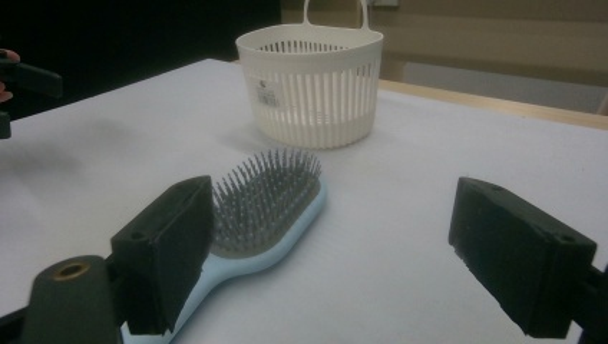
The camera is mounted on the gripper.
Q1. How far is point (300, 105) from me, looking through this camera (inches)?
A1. About 11.9 inches

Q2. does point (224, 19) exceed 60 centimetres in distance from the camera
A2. Yes

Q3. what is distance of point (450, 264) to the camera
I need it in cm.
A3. About 19.9 centimetres

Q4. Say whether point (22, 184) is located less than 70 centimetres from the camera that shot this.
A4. Yes

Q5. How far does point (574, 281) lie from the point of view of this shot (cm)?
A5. About 6.4 centimetres

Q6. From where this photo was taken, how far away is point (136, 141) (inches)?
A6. About 15.2 inches

